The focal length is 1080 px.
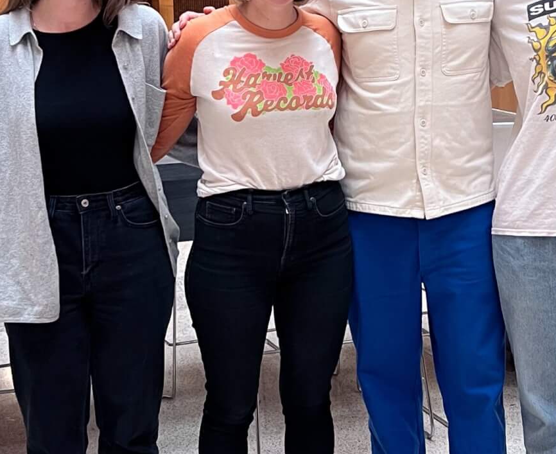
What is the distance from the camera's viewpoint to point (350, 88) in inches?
101

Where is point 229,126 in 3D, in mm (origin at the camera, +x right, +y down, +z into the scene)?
(-107, -222, 2423)

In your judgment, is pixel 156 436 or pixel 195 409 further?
pixel 195 409

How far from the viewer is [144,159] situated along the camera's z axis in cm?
240

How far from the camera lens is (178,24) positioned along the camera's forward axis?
8.44 feet

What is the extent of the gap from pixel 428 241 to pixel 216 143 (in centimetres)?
54

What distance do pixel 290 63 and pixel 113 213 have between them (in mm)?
515

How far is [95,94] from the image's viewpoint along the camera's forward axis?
236 cm

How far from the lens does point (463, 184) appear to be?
2494 mm

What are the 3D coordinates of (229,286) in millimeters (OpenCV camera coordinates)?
(-109, 134, 2450)

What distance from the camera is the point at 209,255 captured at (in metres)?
2.45

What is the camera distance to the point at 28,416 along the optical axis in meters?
2.47

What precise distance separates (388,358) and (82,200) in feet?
2.69

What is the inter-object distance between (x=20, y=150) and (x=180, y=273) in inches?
155

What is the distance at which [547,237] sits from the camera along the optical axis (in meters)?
2.38

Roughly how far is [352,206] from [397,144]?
0.18 metres

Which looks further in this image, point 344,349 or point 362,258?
point 344,349

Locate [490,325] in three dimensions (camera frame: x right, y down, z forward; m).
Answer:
(0.51, 0.23, 2.55)

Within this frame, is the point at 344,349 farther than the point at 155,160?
Yes

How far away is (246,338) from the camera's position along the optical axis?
2485 mm

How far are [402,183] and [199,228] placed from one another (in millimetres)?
478
